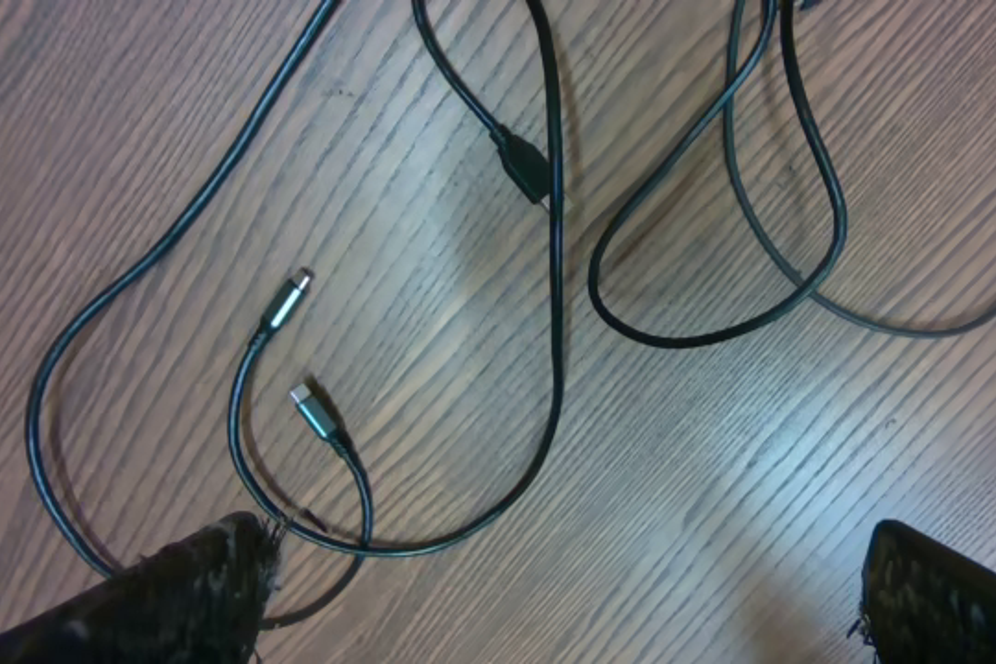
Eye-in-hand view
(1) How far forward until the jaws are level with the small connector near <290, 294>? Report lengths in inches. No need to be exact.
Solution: 7in
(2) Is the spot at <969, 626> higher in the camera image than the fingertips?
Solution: no
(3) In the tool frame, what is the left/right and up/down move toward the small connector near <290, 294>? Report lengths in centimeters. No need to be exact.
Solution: 13cm to the left, 3cm down
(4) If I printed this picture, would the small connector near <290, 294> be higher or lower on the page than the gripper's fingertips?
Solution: higher
